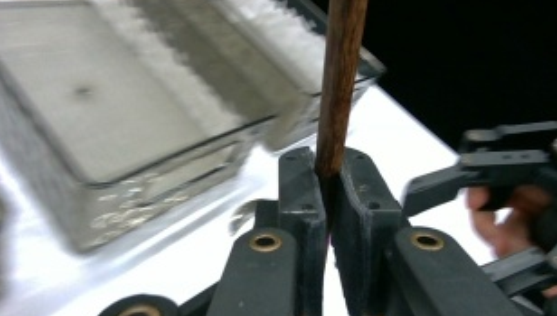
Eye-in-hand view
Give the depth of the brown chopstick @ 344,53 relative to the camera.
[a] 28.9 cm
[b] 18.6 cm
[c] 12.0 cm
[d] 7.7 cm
[d] 7.7 cm
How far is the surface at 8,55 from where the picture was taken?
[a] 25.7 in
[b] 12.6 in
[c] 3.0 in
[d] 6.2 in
[b] 12.6 in
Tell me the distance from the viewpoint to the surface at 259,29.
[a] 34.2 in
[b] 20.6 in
[b] 20.6 in
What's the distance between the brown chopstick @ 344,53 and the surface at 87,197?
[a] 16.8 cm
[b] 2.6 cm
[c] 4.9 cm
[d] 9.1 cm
[a] 16.8 cm
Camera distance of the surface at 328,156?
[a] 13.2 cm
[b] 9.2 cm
[b] 9.2 cm
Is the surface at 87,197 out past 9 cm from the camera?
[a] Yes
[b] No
[a] Yes
